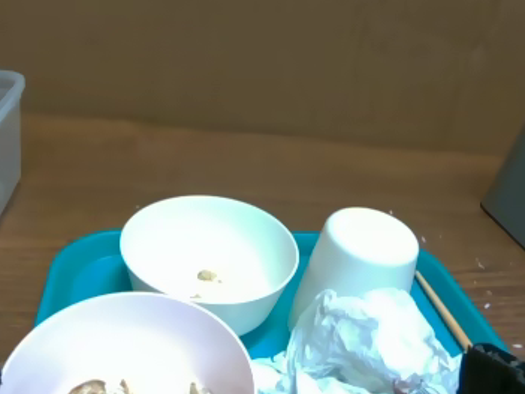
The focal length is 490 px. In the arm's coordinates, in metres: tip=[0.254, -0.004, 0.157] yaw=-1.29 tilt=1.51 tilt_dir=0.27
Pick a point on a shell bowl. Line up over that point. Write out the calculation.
Shell bowl: pixel (127, 375)
Spot straight below the gripper: below the image
Error right in the image ~ -0.036 m
Error up in the image ~ 0.118 m
Image right, in the arm's axes = (cos(yaw), sin(yaw)) = (cos(-1.29), sin(-1.29)) = (0.277, -0.961)
Image up, in the arm's axes = (-sin(yaw), cos(yaw)) = (0.961, 0.277)
Move = error right * image right + error up * image up = -0.036 * (0.277, -0.961) + 0.118 * (0.961, 0.277) = (0.103, 0.067) m
Goal = tip + move = (0.254, -0.004) + (0.103, 0.067) = (0.357, 0.063) m
Distance to move = sqrt(0.103**2 + 0.067**2) = 0.123 m
Lined up before the move (within 0.02 m)? 0.123 >= 0.02, so no
